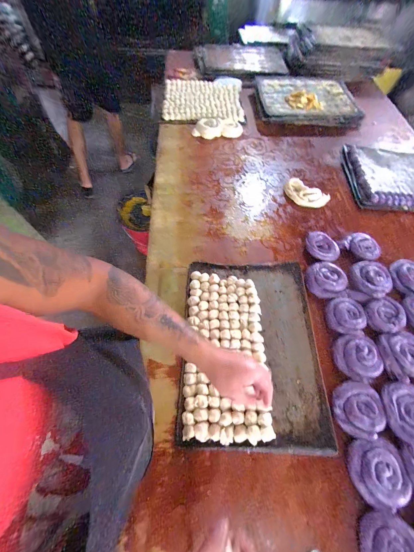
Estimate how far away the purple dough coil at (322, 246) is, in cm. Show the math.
Edges: (305, 247), (339, 247)
Actual span: about 10.8 cm
Apparent span = 339 - 305 = 34 px
Focal length: about 220 px
Depth = focal length * actual span / apparent span = 220 * 10.8 / 34 = 69.9 cm
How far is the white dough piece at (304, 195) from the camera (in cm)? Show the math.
Edges: (284, 185), (325, 205)
Actual span: about 16.9 cm
Apparent span = sqrt((325 - 284)^2 + (205 - 185)^2) = 46 px
Depth = focal length * actual span / apparent span = 220 * 16.9 / 46 = 80.8 cm
